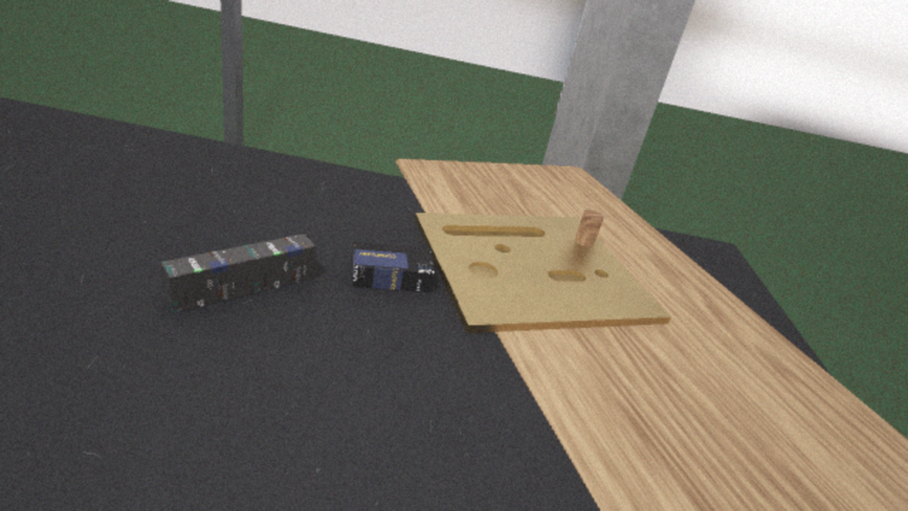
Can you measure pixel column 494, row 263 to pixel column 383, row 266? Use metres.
0.110 m
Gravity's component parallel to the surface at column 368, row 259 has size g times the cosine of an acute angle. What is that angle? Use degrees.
90°
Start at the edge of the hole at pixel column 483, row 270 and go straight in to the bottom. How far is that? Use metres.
0.004 m
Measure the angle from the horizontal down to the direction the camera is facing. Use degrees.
30°
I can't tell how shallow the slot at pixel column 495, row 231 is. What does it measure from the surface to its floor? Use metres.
0.006 m
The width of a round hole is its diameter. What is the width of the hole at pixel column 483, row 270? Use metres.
0.027 m
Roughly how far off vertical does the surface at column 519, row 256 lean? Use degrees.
90°
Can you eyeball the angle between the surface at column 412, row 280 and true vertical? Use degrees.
0°
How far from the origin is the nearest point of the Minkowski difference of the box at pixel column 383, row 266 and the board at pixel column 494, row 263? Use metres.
0.009 m
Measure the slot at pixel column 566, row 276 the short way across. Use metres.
0.019 m
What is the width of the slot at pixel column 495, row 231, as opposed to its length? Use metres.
0.021 m
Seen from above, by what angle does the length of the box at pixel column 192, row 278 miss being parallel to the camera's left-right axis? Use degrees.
39°
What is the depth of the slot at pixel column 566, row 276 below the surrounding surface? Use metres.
0.005 m
